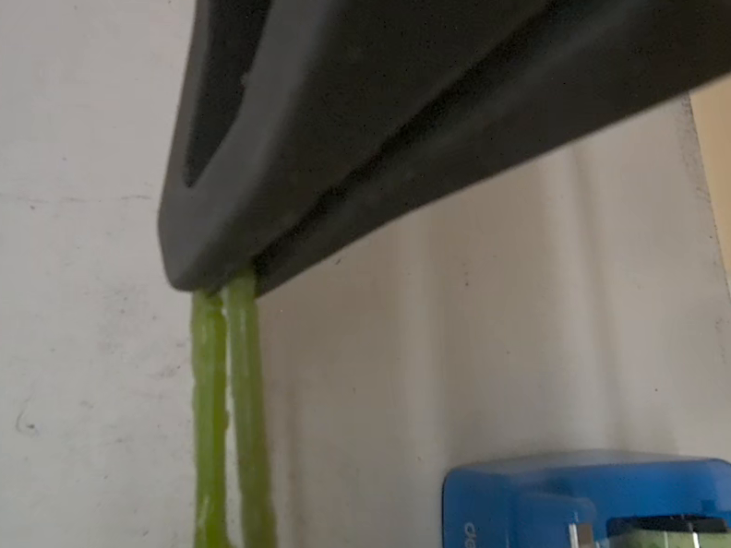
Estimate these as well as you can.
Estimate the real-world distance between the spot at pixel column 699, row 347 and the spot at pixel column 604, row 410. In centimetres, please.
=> It's about 10.1 cm.
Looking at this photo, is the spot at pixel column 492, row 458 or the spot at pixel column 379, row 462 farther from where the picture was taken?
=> The spot at pixel column 492, row 458, I'd say.
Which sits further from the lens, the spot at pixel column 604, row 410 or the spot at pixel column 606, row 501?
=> That would be the spot at pixel column 604, row 410.
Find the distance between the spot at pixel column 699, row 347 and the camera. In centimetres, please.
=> 34.7 cm.
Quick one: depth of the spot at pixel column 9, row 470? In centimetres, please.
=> I'd estimate 12.8 cm.
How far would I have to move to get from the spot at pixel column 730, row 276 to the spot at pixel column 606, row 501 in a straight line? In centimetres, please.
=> ~27.1 cm
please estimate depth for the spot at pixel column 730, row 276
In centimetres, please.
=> Estimated at 41.7 cm.
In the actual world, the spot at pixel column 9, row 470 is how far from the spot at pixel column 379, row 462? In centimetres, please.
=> Roughly 10.6 cm.
